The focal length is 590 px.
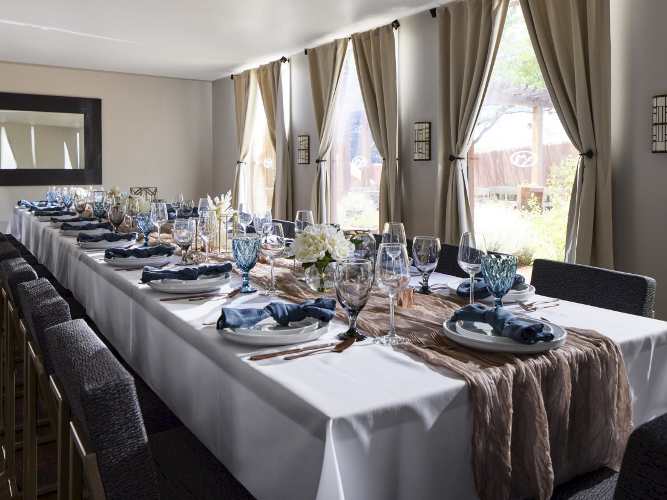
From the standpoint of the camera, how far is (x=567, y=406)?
1.27 meters

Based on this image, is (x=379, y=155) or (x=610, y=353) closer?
(x=610, y=353)

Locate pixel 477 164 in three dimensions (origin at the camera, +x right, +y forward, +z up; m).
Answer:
(1.34, 5.51, 0.80)

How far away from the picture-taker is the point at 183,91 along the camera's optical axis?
33.0ft

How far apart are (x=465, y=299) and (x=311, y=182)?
19.5ft

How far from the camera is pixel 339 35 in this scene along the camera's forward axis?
6720 millimetres

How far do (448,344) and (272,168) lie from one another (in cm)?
767

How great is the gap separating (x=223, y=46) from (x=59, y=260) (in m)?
4.61

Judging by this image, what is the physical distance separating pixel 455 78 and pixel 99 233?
3.34 meters

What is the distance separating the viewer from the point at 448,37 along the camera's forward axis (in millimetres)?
5444

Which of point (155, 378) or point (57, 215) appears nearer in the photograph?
point (155, 378)

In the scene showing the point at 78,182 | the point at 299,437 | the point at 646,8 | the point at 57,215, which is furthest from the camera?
the point at 78,182

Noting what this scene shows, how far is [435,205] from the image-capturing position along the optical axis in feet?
18.6

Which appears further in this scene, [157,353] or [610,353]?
[157,353]

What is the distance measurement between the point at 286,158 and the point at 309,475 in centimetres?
724

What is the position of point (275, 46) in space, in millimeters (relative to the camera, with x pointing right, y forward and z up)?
(-718, 7336, 2511)

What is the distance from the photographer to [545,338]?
4.27ft

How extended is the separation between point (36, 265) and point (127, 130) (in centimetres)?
574

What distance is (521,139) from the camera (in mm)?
5037

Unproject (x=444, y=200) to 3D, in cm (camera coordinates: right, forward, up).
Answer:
(103, 549, 46)

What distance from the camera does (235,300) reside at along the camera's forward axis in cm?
188

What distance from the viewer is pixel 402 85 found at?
603cm

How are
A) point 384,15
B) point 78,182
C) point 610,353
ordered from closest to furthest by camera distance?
point 610,353, point 384,15, point 78,182
